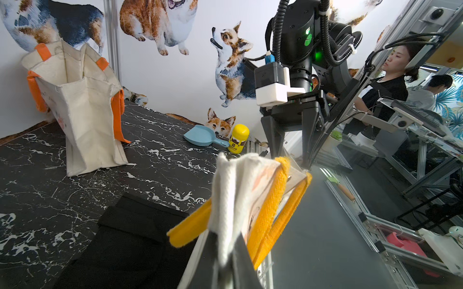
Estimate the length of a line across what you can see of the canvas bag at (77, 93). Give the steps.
Physical span: about 38.8 cm
Opposite edges: (57, 41), (106, 167)
Span in pixels = sqrt((106 - 57)^2 + (167 - 41)^2) = 135 px
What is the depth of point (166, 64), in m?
0.76
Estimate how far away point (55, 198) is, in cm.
38.9
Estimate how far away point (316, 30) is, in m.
0.23
